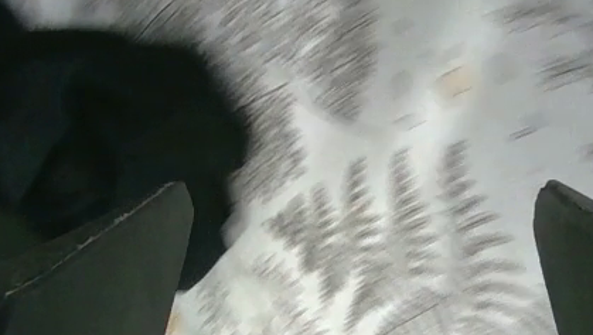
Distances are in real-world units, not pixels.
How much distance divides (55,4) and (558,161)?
0.235 metres

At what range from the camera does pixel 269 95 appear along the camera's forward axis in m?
0.225

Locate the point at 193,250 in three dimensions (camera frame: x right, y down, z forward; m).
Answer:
(-0.037, 0.030, 0.232)

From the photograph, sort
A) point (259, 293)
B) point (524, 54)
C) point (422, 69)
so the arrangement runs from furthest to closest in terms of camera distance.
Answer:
point (259, 293) → point (422, 69) → point (524, 54)

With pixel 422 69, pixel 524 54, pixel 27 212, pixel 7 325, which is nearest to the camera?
pixel 7 325

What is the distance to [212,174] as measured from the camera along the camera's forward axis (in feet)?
0.743

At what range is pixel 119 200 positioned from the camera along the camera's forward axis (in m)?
0.214

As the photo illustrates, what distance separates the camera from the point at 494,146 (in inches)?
6.93

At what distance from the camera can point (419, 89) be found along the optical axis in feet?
0.611

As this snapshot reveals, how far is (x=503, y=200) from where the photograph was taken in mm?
179

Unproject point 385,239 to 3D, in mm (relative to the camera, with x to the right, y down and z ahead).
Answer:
(31, 24, 210)

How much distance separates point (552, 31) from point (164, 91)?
0.437ft

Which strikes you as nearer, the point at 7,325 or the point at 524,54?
the point at 7,325

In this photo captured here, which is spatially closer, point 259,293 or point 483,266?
point 483,266

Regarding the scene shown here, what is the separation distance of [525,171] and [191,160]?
4.44 inches

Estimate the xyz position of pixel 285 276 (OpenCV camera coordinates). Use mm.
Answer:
(-4, 42, 245)

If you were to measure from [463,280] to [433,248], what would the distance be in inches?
0.54

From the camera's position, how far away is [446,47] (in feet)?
0.579

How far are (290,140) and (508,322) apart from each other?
0.096 meters

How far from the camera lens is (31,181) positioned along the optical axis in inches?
8.19

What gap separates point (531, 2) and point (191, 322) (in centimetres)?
20.8

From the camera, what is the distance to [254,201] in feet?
0.803
